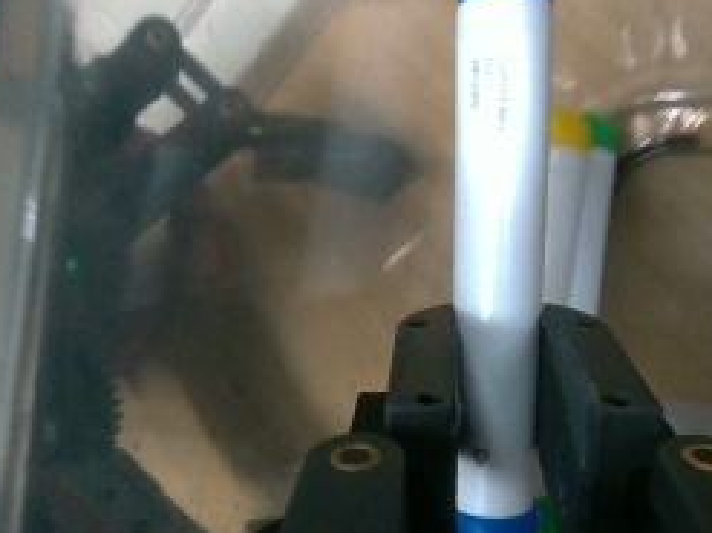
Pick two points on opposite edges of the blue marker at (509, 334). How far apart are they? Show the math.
Actual size ~ 1.3 cm
Endpoints: (460, 333), (538, 335)
Apparent size = sqrt((538 - 460)**2 + (335 - 333)**2) = 78 px
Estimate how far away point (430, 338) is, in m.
0.095
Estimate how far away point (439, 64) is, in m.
0.179
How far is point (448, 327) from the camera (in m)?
0.099
